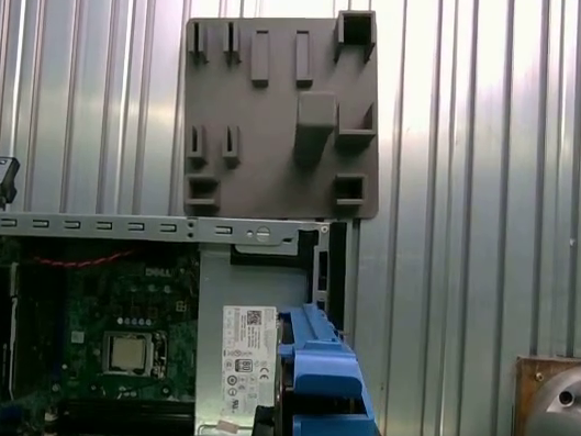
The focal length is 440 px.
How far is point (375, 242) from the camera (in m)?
0.468
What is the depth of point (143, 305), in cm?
44.5
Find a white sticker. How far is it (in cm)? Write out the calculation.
Position in the image: (249, 333)
Endpoints: (249, 306), (249, 425)
Size in pixels = 425 - 306 = 119 px
Actual size ~ 8.4 cm
Distance from the camera = focal length * actual size / size in pixels = 440 * 8.4 / 119 = 31.1 cm
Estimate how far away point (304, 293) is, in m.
0.307
